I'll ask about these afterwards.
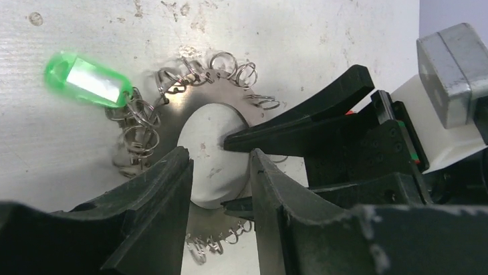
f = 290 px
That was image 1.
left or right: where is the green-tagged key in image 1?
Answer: left
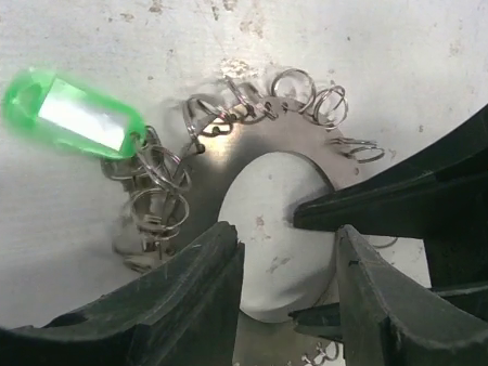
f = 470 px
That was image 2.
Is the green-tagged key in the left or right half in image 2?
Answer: left
